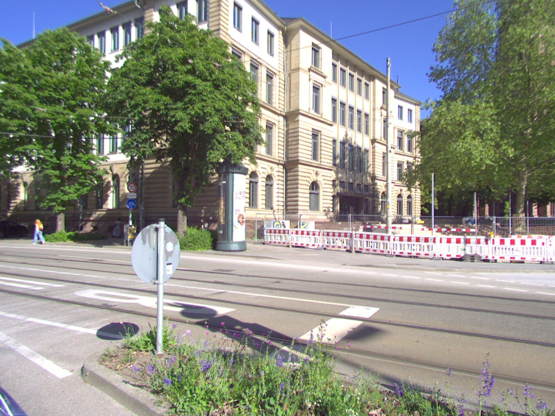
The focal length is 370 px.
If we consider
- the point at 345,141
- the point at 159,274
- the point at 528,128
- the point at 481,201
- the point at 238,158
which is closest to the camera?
the point at 159,274

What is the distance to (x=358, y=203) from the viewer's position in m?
43.5

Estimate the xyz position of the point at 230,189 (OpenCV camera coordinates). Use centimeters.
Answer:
(-243, -92, 1949)

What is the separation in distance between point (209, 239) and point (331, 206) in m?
19.6

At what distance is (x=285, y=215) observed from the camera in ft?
114

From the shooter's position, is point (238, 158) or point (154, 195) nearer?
point (238, 158)

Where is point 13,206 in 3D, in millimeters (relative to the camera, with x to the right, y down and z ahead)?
(-28245, -202, 41612)

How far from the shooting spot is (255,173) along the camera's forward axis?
103ft

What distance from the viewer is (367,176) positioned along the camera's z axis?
4480 cm

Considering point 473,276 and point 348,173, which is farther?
point 348,173

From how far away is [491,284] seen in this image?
945 centimetres

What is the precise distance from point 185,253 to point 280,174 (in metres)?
16.5

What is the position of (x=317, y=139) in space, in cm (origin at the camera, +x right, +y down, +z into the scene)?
(398, -652, 3674)

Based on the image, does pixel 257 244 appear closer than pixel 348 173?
Yes

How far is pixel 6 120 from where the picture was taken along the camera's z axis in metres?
25.7

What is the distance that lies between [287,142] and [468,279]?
86.2ft

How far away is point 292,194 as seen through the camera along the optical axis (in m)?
34.4

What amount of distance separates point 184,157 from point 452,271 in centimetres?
1388

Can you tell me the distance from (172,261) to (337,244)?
12.6m

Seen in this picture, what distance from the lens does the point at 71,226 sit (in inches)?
1408

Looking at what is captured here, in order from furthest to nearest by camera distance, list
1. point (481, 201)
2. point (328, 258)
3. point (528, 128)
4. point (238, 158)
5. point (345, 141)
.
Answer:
point (481, 201)
point (345, 141)
point (528, 128)
point (238, 158)
point (328, 258)

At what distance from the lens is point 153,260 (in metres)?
15.6

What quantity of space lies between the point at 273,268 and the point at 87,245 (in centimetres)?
1767
